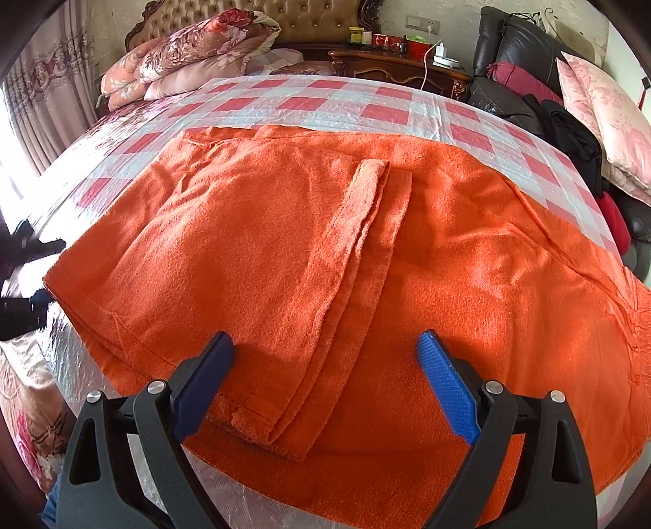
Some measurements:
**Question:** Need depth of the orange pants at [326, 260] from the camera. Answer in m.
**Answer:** 0.13

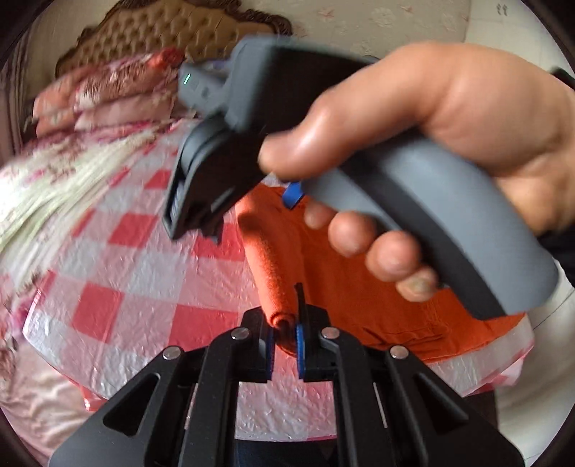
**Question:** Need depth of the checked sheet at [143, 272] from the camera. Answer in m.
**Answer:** 0.19

